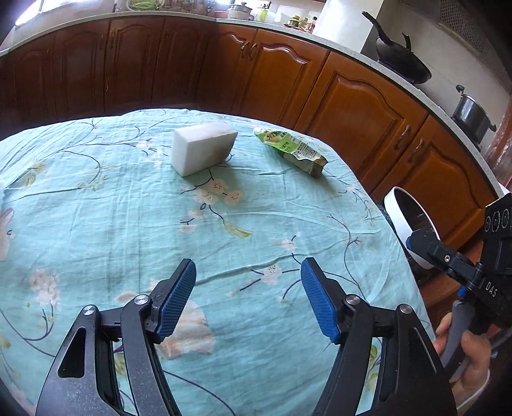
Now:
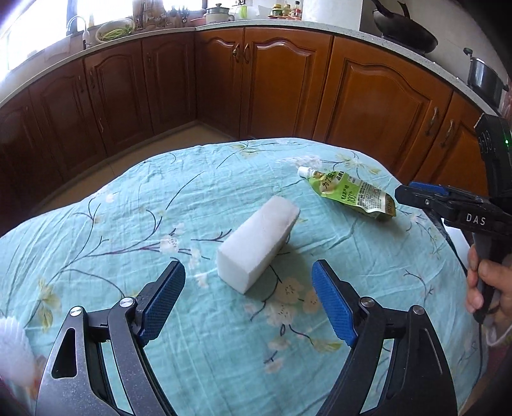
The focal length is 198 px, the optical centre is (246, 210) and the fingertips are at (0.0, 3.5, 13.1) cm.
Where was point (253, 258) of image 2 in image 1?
[193, 137]
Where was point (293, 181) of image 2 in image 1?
[247, 134]
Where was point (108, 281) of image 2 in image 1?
[91, 157]
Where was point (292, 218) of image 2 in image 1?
[229, 133]
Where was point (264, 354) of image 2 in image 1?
[183, 216]
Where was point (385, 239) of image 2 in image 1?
[314, 188]
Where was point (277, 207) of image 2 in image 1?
[222, 126]
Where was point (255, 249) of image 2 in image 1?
[196, 135]
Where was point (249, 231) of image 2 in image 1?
[196, 129]
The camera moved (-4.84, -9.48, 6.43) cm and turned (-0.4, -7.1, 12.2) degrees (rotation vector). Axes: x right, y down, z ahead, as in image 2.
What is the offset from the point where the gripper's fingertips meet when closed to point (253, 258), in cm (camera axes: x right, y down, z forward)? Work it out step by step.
Match in image 1: (193, 137)
Lens distortion: small
Without the rotation = (193, 137) rotated by (0.4, 7.1, -12.2) degrees = (204, 148)
Disparity in y = 148 − 258 = -110 px
Pixels from centre = 148 − 210 = -62 px
Depth = (focal length × move down − pixels from centre × move ahead) ÷ disparity = (198 × (-9.48) − (-62) × 6.43) ÷ (-110) = (-1877.04 − (-398.66)) ÷ (-110) = -1478.38 ÷ (-110) = 13.4 cm
Right of the camera = (x − centre x) × depth ÷ focal length = (253 − 246) × 13.4 ÷ 198 = 0.5 cm
Down from the camera = (y − centre y) × depth ÷ focal length = (258 − 210) × 13.4 ÷ 198 = 3.2 cm
From the fingertips = (right, down, depth) − fingertips = (0.5, 3.2, 13.4) − (0.0, 3.5, 13.1) = (0.5, -0.3, 0.3) cm
Is that point where the fingertips would close? yes
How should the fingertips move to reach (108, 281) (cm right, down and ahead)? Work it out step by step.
Match in image 1: (91, 157)
Lens distortion: too large to triangulate
Depth ≈ 14.6 cm
Right of the camera ≈ -13.2 cm
Down from the camera ≈ 6.8 cm
From the fingertips = (right, down, depth) − fingertips = (-13.2, 6.8, 14.6) − (0.0, 3.5, 13.1) = (-13.2, 3.3, 1.5) cm
Is that point where the fingertips would close? no
